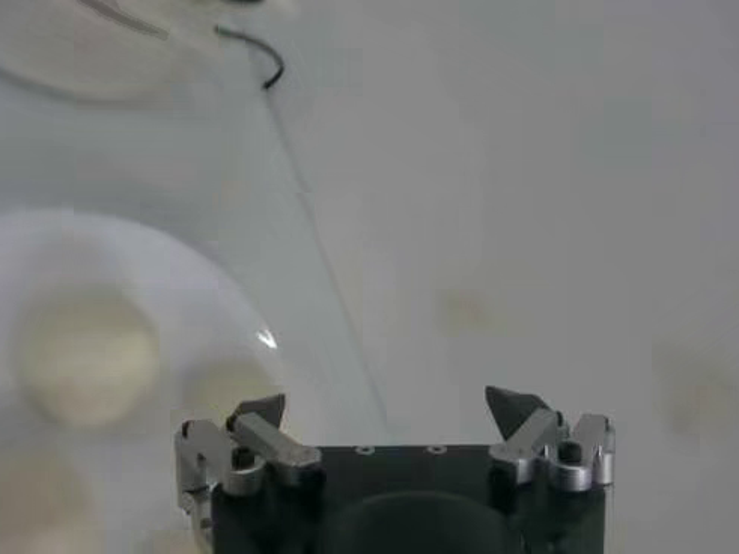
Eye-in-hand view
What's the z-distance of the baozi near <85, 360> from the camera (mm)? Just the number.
299

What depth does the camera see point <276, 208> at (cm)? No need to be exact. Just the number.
58

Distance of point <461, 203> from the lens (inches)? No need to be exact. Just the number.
22

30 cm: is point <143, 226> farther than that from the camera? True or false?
True.

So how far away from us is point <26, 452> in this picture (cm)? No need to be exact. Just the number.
25

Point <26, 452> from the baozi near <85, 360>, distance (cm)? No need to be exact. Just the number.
6

